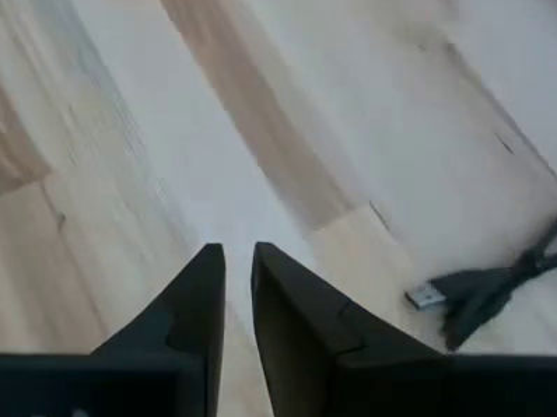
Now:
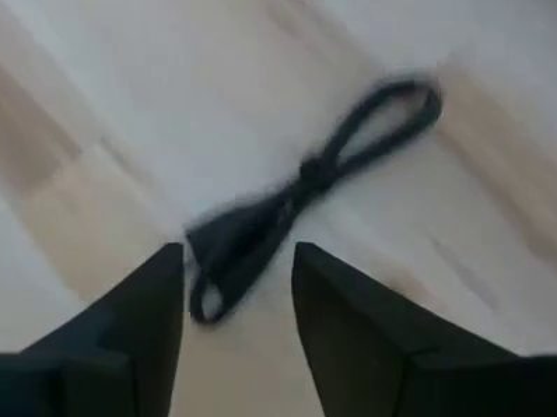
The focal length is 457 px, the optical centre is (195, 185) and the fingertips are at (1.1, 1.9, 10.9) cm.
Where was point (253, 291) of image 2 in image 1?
[472, 335]
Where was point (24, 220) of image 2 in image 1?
[312, 247]
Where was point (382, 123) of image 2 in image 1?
out of view
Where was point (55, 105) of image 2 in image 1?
[336, 169]
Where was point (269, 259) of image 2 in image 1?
[492, 316]
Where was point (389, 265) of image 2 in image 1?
out of view
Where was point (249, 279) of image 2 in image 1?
[478, 326]
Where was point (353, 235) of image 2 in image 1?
[542, 310]
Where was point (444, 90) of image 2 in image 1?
out of view
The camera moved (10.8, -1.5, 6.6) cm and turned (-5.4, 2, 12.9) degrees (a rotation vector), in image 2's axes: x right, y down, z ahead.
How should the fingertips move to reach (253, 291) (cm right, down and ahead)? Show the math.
In image 1: (472, 335)
Lens distortion: small
With the camera's turn undone = (472, 335) rotated by (5.4, -2, -12.9) degrees = (466, 226)
Shift in x = 466 - 253 = 213 px
Pixels from centre = 466 - 195 = 271 px
Depth = (focal length * move right - pixels from centre * move ahead) / shift = (457 * 10.8 - 271 * 6.6) / 213 = (4935.6 - 1788.6) / 213 = 3147 / 213 = 14.8 cm
Right of the camera = (x - centre x) * depth / focal length = (253 - 195) * 14.8 / 457 = 1.9 cm
Down from the camera = (y - centre y) * depth / focal length = (291 - 185) * 14.8 / 457 = 3.4 cm
Offset = (right, down, depth) - fingertips = (1.9, 3.4, 14.8) - (1.1, 1.9, 10.9) = (0.8, 1.5, 3.9) cm
Would the fingertips close on that exact spot? no
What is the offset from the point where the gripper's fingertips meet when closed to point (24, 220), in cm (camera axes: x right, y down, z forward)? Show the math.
In image 1: (312, 247)
Lens distortion: small
With the camera's turn undone = (312, 247) rotated by (5.4, -2, -12.9) degrees = (301, 178)
Shift in x = 301 - 24 = 277 px
Pixels from centre = 301 - 195 = 106 px
Depth = (focal length * move right - pixels from centre * move ahead) / shift = (457 * 10.8 - 106 * 6.6) / 277 = (4935.6 - 699.6) / 277 = 4236 / 277 = 15.3 cm
Right of the camera = (x - centre x) * depth / focal length = (24 - 195) * 15.3 / 457 = -5.7 cm
Down from the camera = (y - centre y) * depth / focal length = (220 - 185) * 15.3 / 457 = 1.2 cm
Offset = (right, down, depth) - fingertips = (-5.7, 1.2, 15.3) - (1.1, 1.9, 10.9) = (-6.8, -0.7, 4.4) cm
Would the fingertips close on that exact spot? no
